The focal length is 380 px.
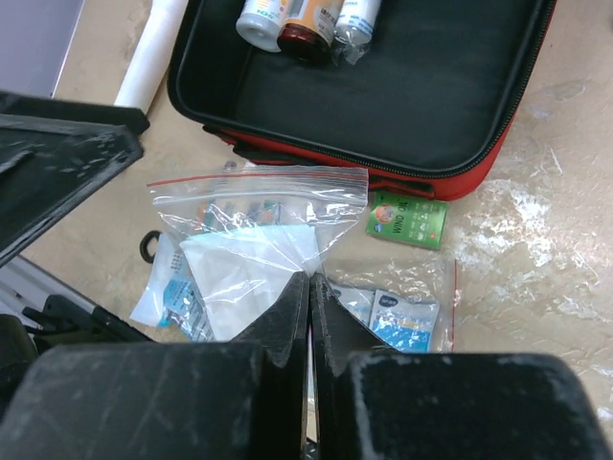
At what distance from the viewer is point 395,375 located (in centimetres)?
3.2

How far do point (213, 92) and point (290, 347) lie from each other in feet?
1.01

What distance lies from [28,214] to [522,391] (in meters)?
0.17

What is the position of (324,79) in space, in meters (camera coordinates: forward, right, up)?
(0.334, 0.009, 0.139)

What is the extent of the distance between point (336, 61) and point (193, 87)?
0.12 metres

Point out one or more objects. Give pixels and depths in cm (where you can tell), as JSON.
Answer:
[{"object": "bag", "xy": [251, 260]}, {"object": "green packet", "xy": [407, 218], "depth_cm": 28.7}]

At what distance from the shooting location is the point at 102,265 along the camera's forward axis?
426mm

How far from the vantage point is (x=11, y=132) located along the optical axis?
0.14m

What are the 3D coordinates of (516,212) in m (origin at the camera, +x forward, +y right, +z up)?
(0.274, 0.149, 0.017)

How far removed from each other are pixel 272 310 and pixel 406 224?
0.676 feet

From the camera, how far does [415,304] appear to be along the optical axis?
288 mm

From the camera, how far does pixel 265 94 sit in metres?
0.36

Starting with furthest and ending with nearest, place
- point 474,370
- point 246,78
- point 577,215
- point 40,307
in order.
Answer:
1. point 40,307
2. point 246,78
3. point 577,215
4. point 474,370

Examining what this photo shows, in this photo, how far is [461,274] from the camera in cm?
28.5

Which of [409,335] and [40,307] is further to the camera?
[40,307]

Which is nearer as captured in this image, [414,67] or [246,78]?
[414,67]

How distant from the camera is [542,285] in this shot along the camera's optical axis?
264 millimetres

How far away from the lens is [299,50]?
0.32 metres
